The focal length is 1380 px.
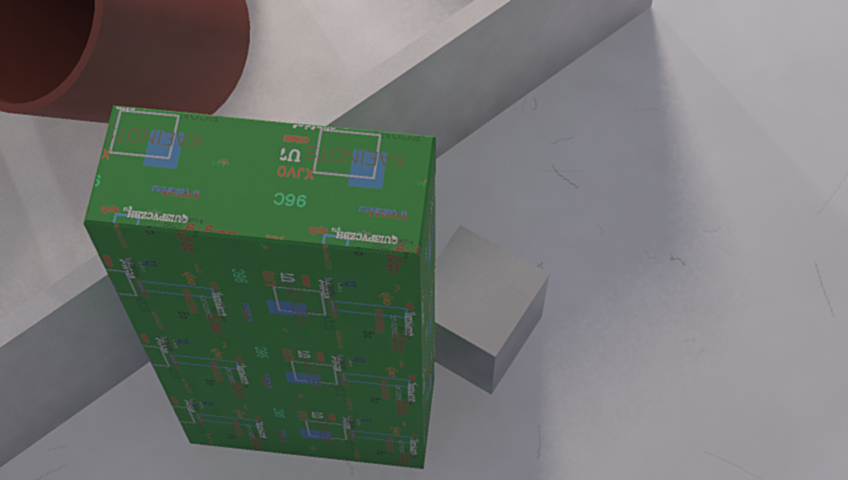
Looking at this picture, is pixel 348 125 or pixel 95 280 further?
pixel 348 125

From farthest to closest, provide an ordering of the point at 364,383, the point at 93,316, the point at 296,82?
the point at 296,82 > the point at 93,316 > the point at 364,383

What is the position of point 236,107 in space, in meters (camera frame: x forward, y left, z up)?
(0.557, 0.076, 0.053)

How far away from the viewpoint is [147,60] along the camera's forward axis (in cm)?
44.7

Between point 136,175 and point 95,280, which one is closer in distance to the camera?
point 136,175

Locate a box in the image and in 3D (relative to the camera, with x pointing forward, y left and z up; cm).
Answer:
(276,278), at (36.0, 3.8, -1.0)

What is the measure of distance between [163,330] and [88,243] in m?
0.141

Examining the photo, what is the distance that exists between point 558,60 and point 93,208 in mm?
263

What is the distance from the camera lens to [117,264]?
363 mm

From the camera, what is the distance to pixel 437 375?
0.508 metres

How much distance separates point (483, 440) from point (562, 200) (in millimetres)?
103

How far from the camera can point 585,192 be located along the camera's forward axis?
0.542 meters

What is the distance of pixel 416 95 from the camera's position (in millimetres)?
497

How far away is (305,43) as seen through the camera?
0.571 metres

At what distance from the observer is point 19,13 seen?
18.91 inches

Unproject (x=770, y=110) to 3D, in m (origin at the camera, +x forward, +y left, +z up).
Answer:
(0.559, -0.140, 0.052)

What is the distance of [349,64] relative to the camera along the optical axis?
566 mm

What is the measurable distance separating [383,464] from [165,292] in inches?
5.66
